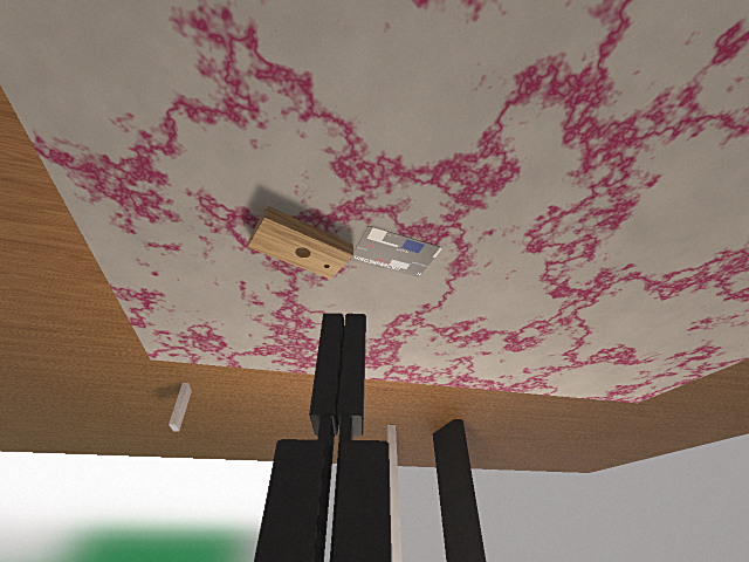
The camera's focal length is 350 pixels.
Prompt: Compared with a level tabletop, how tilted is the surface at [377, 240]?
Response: 0 deg.

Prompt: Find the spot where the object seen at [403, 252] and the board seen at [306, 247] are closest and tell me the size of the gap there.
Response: 0.4 centimetres.

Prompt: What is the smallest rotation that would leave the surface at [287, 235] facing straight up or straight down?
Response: 0 deg.

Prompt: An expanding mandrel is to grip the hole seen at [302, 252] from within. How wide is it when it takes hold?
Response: 1.6 centimetres.

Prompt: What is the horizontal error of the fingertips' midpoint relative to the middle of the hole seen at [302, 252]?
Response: 15.4 centimetres.

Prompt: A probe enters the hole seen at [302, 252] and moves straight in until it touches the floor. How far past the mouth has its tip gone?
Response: 0.6 centimetres.

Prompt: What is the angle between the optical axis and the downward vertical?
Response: 52 deg.

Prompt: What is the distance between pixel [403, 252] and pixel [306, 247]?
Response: 10.3 centimetres.

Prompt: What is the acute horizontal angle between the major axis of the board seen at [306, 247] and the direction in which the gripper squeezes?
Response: 33 deg.

